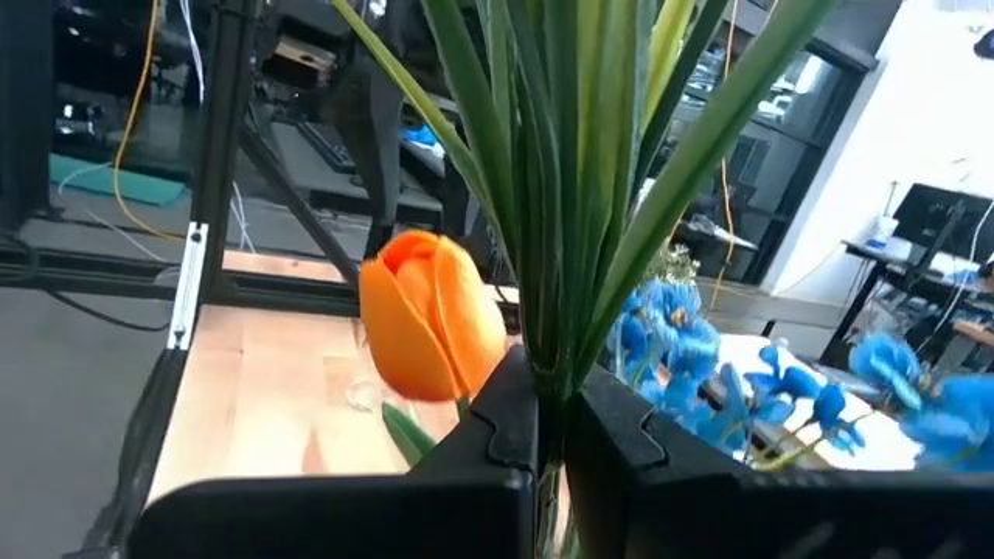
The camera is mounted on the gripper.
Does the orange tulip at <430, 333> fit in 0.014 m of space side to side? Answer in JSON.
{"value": false}
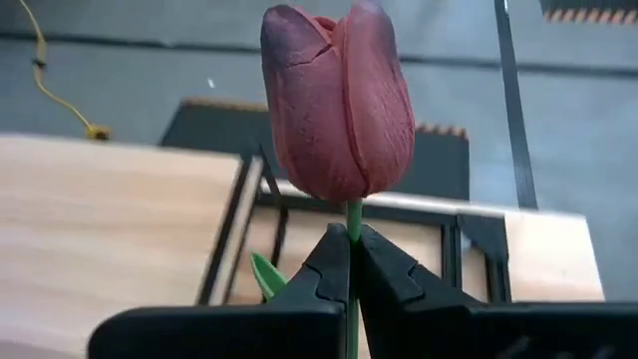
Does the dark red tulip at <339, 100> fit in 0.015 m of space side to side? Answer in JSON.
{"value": false}
